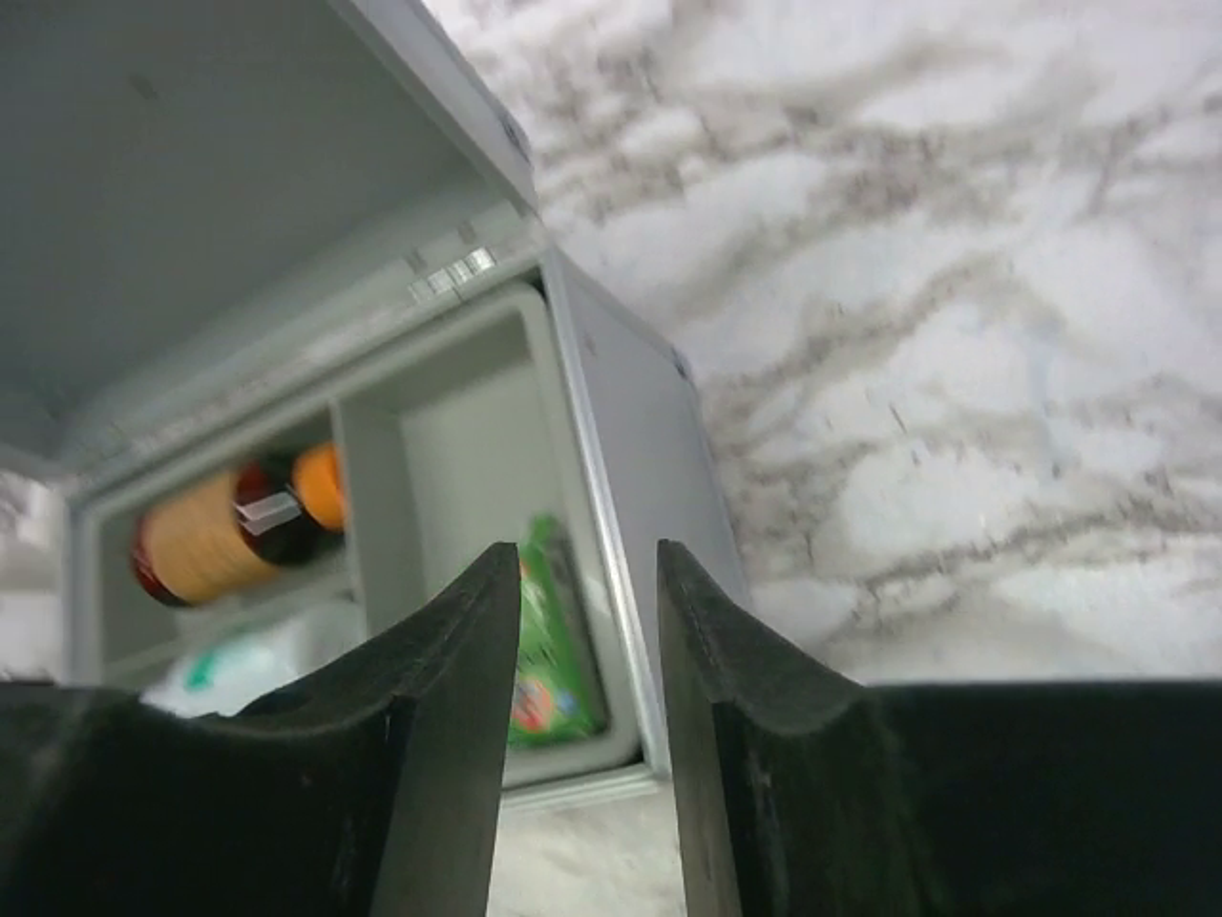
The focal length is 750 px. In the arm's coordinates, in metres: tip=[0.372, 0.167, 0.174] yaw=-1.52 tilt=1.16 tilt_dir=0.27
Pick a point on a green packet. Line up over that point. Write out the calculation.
Green packet: at (558, 705)
Going straight down, the gripper lands at: (789, 599)
Offset right in the picture ~ -0.038 m
Offset up in the picture ~ -0.032 m
Picture right, in the arm's axes = (cos(yaw), sin(yaw)) = (cos(-1.52), sin(-1.52)) = (0.051, -0.999)
Picture up, in the arm's axes = (-sin(yaw), cos(yaw)) = (0.999, 0.051)
Move = offset right * picture right + offset up * picture up = -0.038 * (0.051, -0.999) + (-0.032) * (0.999, 0.051) = (-0.034, 0.036) m
Goal = tip + move = (0.372, 0.167) + (-0.034, 0.036) = (0.338, 0.203) m
Distance to move = sqrt((-0.034)**2 + 0.036**2) = 0.050 m
Lined up before moving (within 0.02 m)? 0.050 >= 0.02, so no
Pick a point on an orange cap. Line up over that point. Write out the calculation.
Orange cap: at (316, 469)
Going straight down, the gripper lands at: (789, 599)
Offset right in the picture ~ -0.134 m
Offset up in the picture ~ 0.044 m
Picture right, in the arm's axes = (cos(yaw), sin(yaw)) = (cos(-1.52), sin(-1.52)) = (0.051, -0.999)
Picture up, in the arm's axes = (-sin(yaw), cos(yaw)) = (0.999, 0.051)
Move = offset right * picture right + offset up * picture up = -0.134 * (0.051, -0.999) + 0.044 * (0.999, 0.051) = (0.037, 0.136) m
Goal = tip + move = (0.372, 0.167) + (0.037, 0.136) = (0.409, 0.303) m
Distance to move = sqrt(0.037**2 + 0.136**2) = 0.141 m
Lined up before moving (within 0.02 m)? 0.141 >= 0.02, so no
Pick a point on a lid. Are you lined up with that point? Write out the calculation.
Lid: at (197, 148)
Going straight down, the gripper lands at: (789, 599)
Offset right in the picture ~ -0.136 m
Offset up in the picture ~ 0.136 m
Picture right, in the arm's axes = (cos(yaw), sin(yaw)) = (cos(-1.52), sin(-1.52)) = (0.051, -0.999)
Picture up, in the arm's axes = (-sin(yaw), cos(yaw)) = (0.999, 0.051)
Move = offset right * picture right + offset up * picture up = -0.136 * (0.051, -0.999) + 0.136 * (0.999, 0.051) = (0.129, 0.143) m
Goal = tip + move = (0.372, 0.167) + (0.129, 0.143) = (0.501, 0.310) m
Distance to move = sqrt(0.129**2 + 0.143**2) = 0.193 m
Lined up (within 0.02 m)? 0.193 >= 0.02, so no
